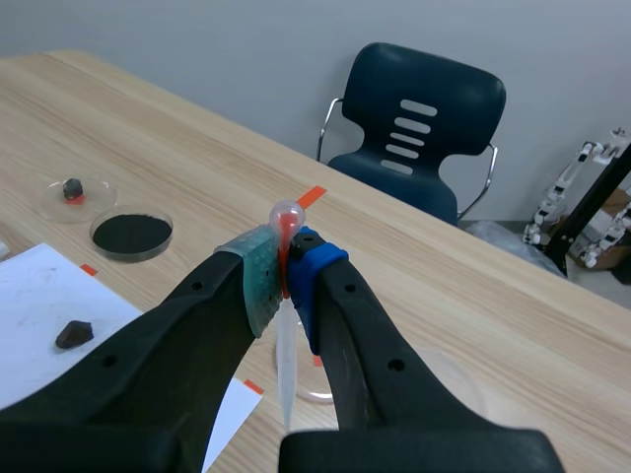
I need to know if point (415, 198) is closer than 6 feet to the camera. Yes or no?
yes
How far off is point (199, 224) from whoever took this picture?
About 1.6 feet from the camera.
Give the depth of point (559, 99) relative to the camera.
Roughly 4.6 feet.
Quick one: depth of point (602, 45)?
Roughly 4.2 feet.
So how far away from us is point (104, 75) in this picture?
Depth: 2.4 feet.
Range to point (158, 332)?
That's 0.2 feet.
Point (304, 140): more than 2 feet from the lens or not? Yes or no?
yes
